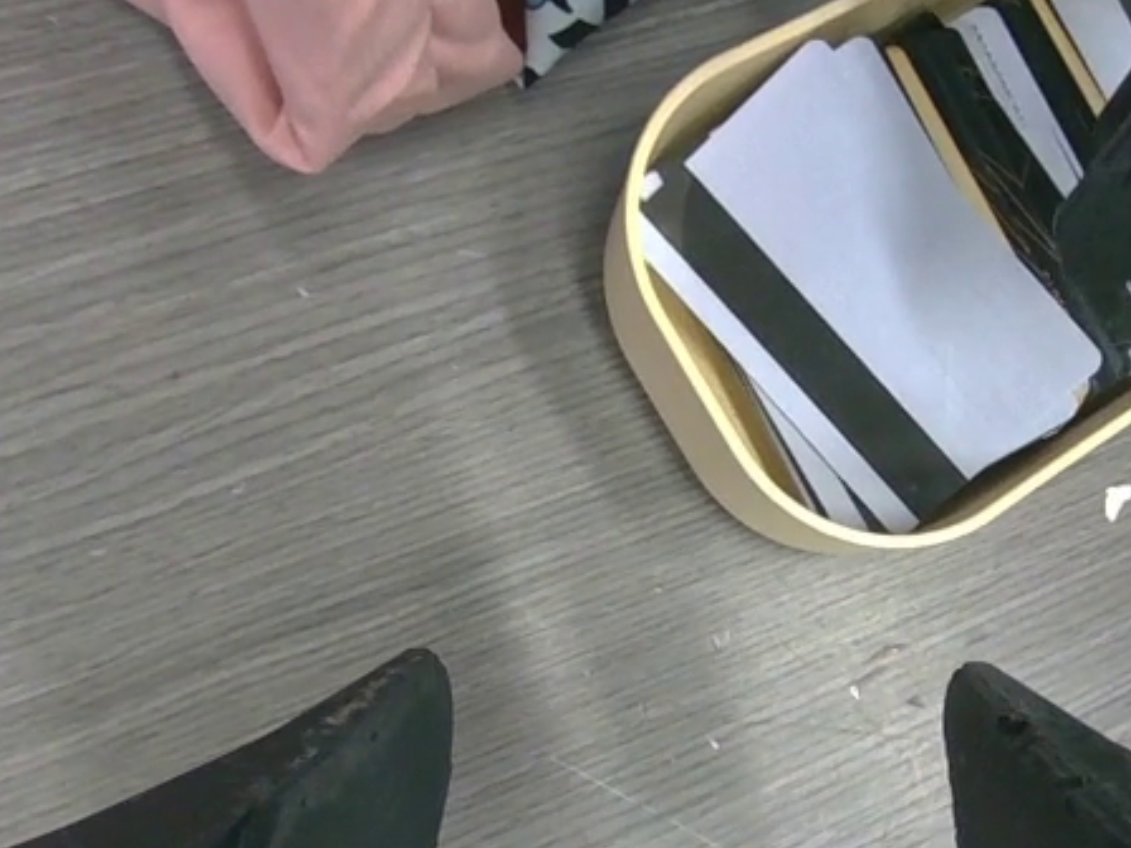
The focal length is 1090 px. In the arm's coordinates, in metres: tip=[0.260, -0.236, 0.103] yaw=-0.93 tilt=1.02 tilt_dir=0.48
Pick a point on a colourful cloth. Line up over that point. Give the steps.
Colourful cloth: pixel (344, 36)
Where the gripper would land: (593, 688)
Gap right in the image ≈ -0.049 m
Gap up in the image ≈ 0.084 m
Image right, in the arm's axes = (cos(yaw), sin(yaw)) = (cos(-0.93), sin(-0.93)) = (0.598, -0.802)
Image up, in the arm's axes = (-sin(yaw), cos(yaw)) = (0.802, 0.598)
Move = gap right × image right + gap up × image up = -0.049 × (0.598, -0.802) + 0.084 × (0.802, 0.598) = (0.038, 0.090) m
Goal = tip + move = (0.260, -0.236) + (0.038, 0.090) = (0.298, -0.146) m
Length of the move = √(0.038² + 0.090²) = 0.098 m
Already lined up (within 0.02 m)? 0.098 ≥ 0.02, so no
